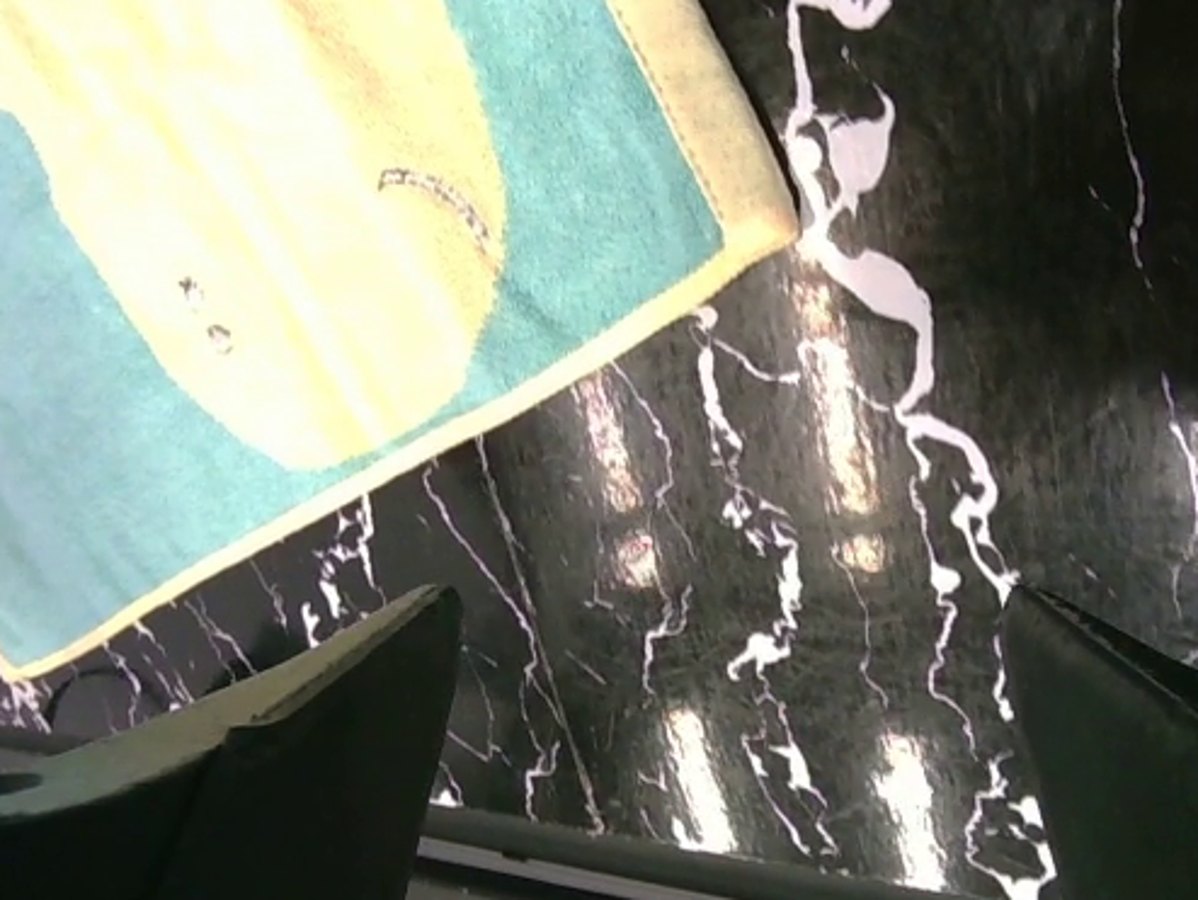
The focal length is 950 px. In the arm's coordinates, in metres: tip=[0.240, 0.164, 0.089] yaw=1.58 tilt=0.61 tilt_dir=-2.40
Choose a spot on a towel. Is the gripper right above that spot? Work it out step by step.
Towel: pixel (328, 173)
Going straight down, the gripper lands at: (882, 437)
Gap right in the image ≈ -0.146 m
Gap up in the image ≈ 0.052 m
Image right, in the arm's axes = (cos(yaw), sin(yaw)) = (cos(1.58), sin(1.58)) = (-0.009, 1.000)
Image up, in the arm's axes = (-sin(yaw), cos(yaw)) = (-1.000, -0.009)
Move = gap right × image right + gap up × image up = -0.146 × (-0.009, 1.000) + 0.052 × (-1.000, -0.009) = (-0.051, -0.146) m
New position = tip + move = (0.240, 0.164) + (-0.051, -0.146) = (0.189, 0.018) m
Distance to move = √((-0.051)² + (-0.146)²) = 0.155 m
Lined up (within 0.02 m)? 0.155 ≥ 0.02, so no
